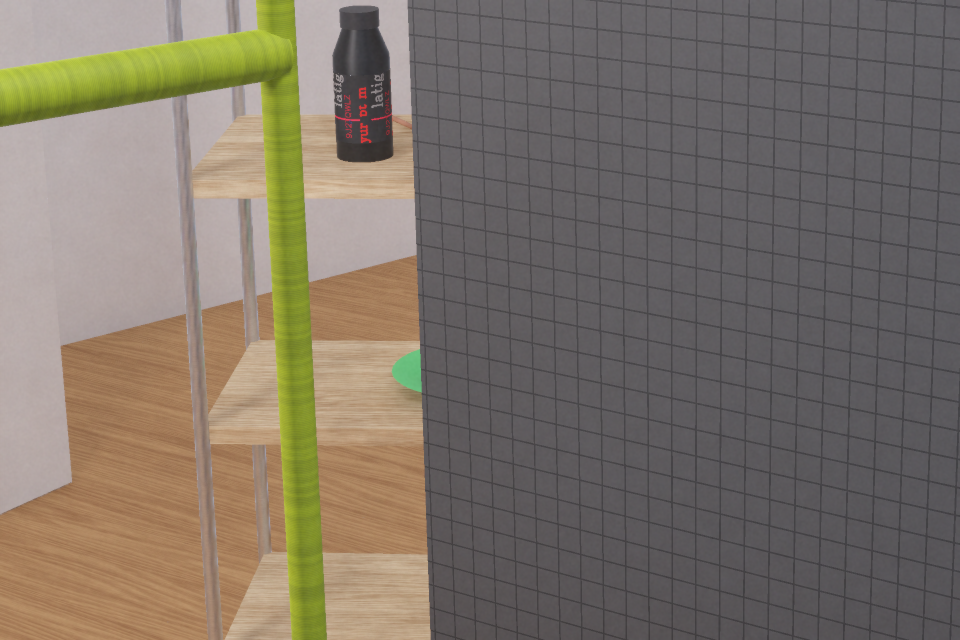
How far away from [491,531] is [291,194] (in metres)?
0.37

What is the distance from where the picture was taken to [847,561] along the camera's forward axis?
868 millimetres

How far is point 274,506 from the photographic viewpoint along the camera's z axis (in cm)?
327.5

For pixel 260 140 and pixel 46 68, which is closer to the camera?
pixel 46 68

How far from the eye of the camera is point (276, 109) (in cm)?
61.4

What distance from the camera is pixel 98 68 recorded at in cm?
57.4

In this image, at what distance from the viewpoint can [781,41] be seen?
826 mm

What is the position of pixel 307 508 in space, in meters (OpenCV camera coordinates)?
(-0.046, 0.051, 0.649)

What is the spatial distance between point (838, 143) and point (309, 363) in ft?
0.85

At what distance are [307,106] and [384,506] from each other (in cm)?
109.4

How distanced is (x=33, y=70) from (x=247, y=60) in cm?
5.9

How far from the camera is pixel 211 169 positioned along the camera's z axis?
1.83m

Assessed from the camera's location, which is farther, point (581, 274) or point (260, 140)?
point (260, 140)

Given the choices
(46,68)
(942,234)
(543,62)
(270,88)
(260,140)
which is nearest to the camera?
(46,68)

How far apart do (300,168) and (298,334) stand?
4.4cm

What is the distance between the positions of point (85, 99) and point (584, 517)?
0.41 metres

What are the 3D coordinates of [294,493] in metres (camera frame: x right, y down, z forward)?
(-0.050, 0.047, 0.648)

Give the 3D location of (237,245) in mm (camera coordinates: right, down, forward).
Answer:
(-415, -127, 4124)

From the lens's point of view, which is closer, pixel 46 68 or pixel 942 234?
pixel 46 68

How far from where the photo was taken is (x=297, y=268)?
24.74 inches

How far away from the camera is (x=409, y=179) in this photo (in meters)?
1.78

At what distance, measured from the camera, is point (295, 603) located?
25.94 inches

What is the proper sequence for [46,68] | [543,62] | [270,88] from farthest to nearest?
[543,62]
[270,88]
[46,68]
